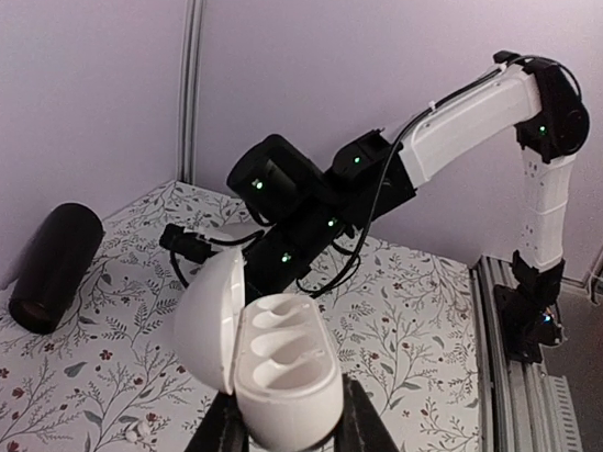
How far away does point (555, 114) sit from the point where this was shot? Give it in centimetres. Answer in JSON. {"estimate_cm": 32.9}
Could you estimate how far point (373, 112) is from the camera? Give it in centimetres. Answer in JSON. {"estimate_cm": 71.4}
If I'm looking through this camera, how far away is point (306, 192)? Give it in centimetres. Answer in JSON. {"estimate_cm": 35.4}
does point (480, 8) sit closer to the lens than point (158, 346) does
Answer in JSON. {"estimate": false}
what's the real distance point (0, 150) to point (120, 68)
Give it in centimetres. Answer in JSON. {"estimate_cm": 27.4}
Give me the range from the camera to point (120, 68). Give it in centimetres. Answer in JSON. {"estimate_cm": 58.0}
